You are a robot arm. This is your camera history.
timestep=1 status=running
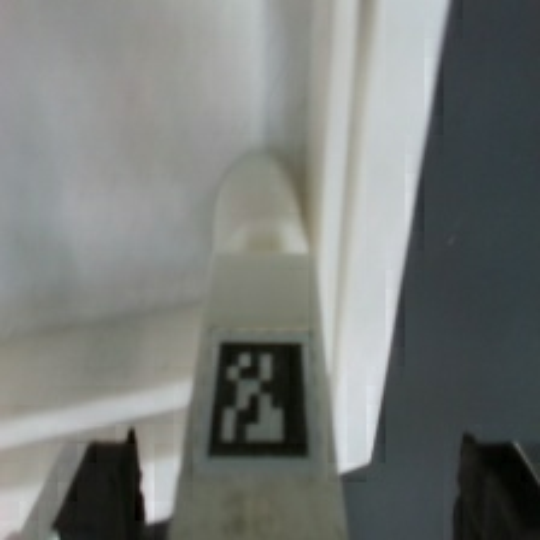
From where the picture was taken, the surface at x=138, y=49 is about 121 millimeters away.
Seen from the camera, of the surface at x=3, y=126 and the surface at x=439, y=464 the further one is the surface at x=439, y=464.
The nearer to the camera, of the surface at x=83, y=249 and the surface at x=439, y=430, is the surface at x=83, y=249.
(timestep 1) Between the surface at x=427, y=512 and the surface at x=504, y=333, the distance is 97 millimeters.
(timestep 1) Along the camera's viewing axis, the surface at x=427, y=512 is 263 millimeters out.
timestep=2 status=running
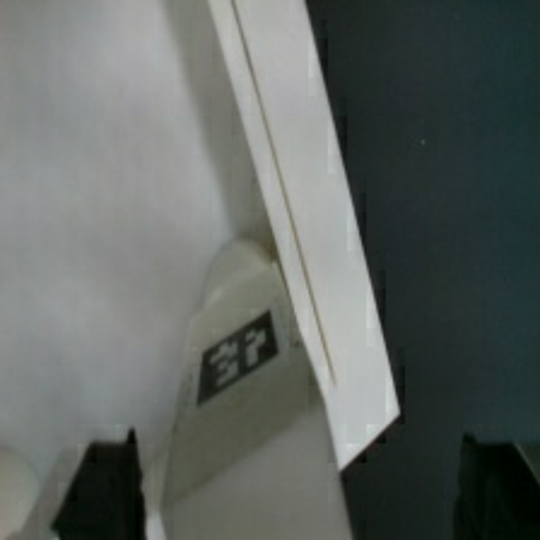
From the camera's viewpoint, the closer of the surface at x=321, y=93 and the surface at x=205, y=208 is the surface at x=321, y=93.
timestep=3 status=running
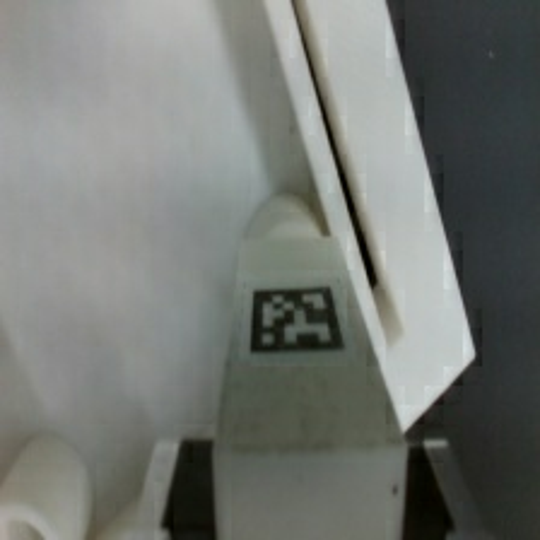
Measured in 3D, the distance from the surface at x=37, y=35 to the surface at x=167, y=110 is 45 millimeters.
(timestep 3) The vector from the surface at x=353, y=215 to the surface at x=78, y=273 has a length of 104 millimeters.
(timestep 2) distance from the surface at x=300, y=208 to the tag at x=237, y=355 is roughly 45 millimeters
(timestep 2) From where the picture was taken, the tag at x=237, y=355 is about 98 millimeters away.
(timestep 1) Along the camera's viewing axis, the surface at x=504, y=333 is 204 millimeters out.
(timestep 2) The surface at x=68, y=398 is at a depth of 158 millimeters.
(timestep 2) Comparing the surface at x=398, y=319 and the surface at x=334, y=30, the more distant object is the surface at x=398, y=319.
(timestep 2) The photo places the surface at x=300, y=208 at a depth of 131 millimeters.
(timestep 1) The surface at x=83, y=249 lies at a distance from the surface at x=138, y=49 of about 50 millimeters.
